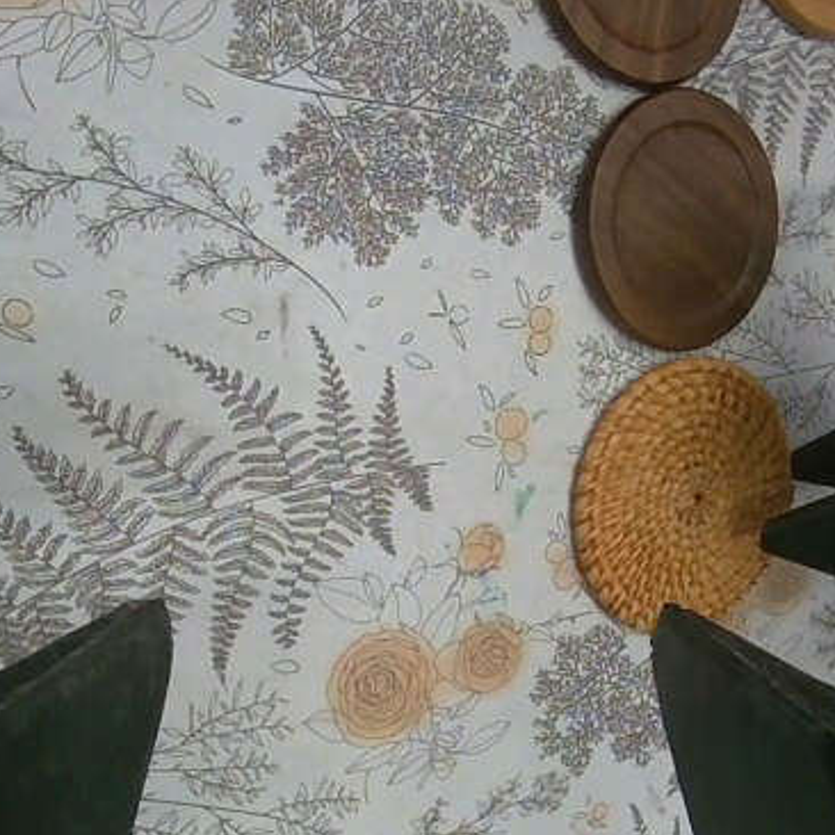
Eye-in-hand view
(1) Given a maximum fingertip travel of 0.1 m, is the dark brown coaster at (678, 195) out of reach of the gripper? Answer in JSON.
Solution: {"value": true}
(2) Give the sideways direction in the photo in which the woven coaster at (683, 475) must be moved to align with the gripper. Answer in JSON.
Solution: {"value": "left"}
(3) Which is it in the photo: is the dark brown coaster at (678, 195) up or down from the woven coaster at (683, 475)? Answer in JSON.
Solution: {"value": "up"}
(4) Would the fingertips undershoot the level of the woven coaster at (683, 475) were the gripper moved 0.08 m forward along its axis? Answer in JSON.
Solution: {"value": true}
